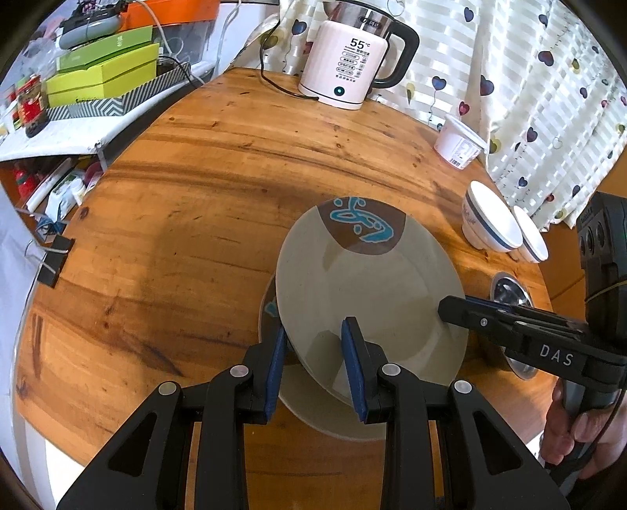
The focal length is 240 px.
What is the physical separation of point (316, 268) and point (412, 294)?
0.245ft

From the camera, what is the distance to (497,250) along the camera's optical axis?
24.2 cm

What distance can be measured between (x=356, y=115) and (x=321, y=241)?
15.27 inches

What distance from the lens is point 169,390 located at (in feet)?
0.205

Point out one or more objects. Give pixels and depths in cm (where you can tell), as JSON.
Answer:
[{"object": "electric kettle", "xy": [353, 59], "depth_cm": 31.6}, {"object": "green plate", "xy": [368, 283], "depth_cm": 15.4}, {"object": "curtain", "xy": [529, 79]}]

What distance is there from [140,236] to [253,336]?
4.95 inches

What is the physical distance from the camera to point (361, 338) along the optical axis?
9.9cm

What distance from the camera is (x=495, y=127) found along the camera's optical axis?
0.453 meters

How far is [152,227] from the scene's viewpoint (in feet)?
0.555

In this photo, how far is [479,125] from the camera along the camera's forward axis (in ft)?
1.656

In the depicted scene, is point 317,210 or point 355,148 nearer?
point 317,210

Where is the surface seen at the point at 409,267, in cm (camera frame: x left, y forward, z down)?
(-7.4, 17.1, 0.4)

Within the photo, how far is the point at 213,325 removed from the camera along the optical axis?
14.8 centimetres

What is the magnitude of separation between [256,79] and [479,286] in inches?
22.16

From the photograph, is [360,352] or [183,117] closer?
[360,352]

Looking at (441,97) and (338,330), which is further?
(441,97)

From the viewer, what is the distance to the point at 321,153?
11.26 inches

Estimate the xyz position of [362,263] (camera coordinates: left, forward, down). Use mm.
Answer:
(-34, 159, 1)
